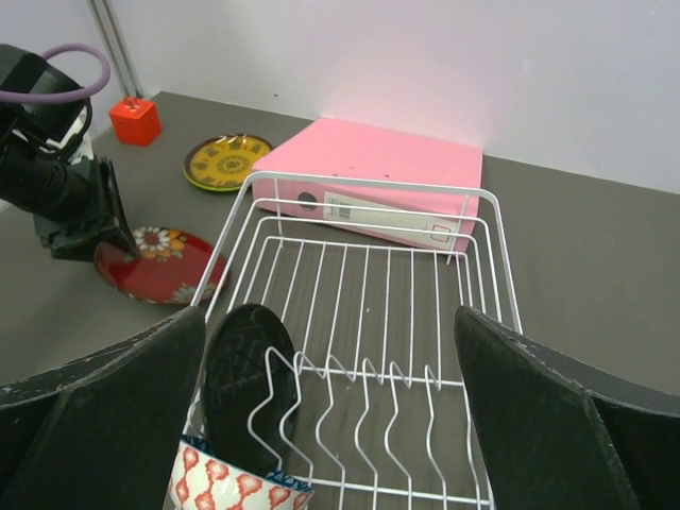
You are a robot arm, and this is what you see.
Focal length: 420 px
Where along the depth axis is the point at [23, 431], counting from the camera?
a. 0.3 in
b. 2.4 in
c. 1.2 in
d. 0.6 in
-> b. 2.4 in
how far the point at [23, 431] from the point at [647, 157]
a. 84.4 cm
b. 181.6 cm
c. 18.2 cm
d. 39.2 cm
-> a. 84.4 cm
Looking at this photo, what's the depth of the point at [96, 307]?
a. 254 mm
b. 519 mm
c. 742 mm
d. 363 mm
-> b. 519 mm
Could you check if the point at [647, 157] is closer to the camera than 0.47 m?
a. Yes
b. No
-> b. No
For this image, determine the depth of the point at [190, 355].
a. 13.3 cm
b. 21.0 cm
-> a. 13.3 cm
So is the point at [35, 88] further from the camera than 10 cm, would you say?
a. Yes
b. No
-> a. Yes
